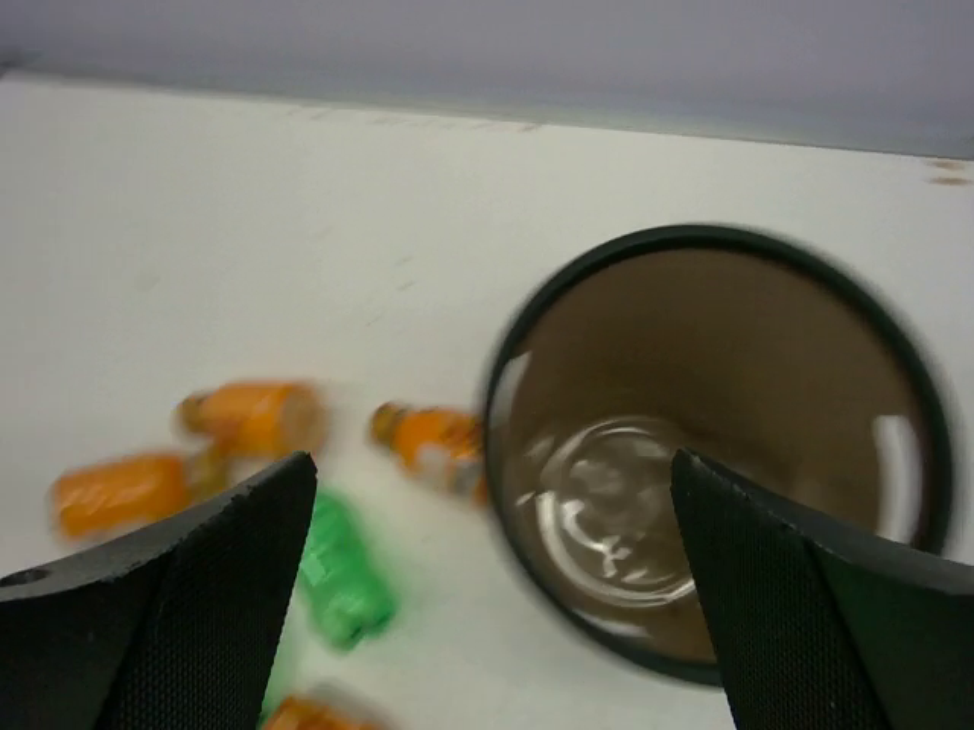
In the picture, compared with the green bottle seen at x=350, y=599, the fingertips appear higher.
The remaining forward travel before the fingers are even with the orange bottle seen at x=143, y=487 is 14.4 centimeters.
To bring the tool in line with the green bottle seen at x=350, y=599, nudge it left.
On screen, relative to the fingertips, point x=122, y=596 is lower.
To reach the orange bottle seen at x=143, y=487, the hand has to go left.
